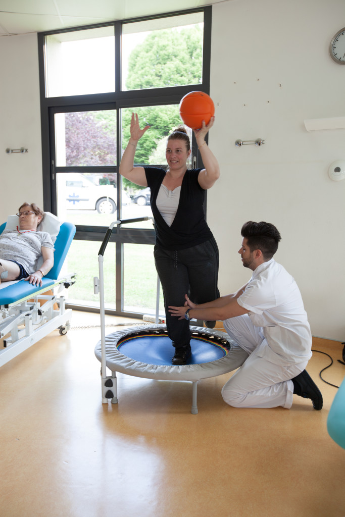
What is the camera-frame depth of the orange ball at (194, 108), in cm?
213.9
